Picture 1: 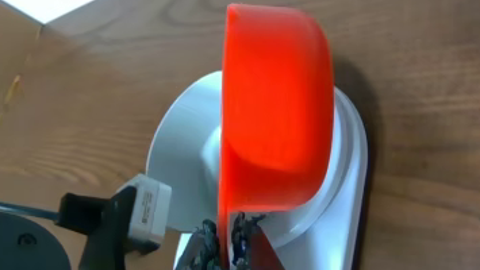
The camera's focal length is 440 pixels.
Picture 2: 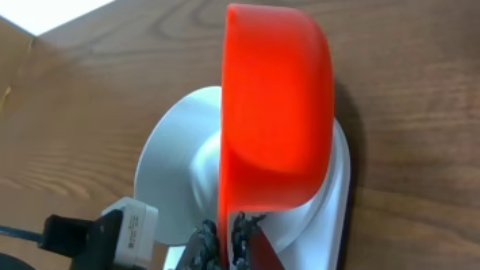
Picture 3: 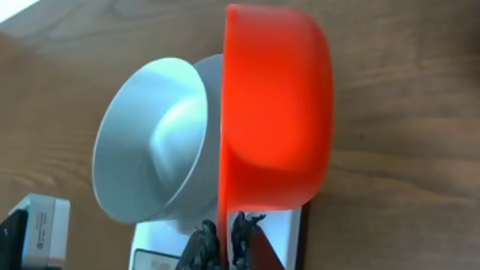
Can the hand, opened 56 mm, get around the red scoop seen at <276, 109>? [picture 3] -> Yes.
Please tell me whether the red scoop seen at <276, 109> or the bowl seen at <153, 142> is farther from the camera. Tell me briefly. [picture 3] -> I'd go with the bowl.
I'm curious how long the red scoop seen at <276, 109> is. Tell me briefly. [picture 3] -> Best guess, 47 mm.
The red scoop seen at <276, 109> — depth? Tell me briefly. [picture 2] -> Somewhere near 91 mm.
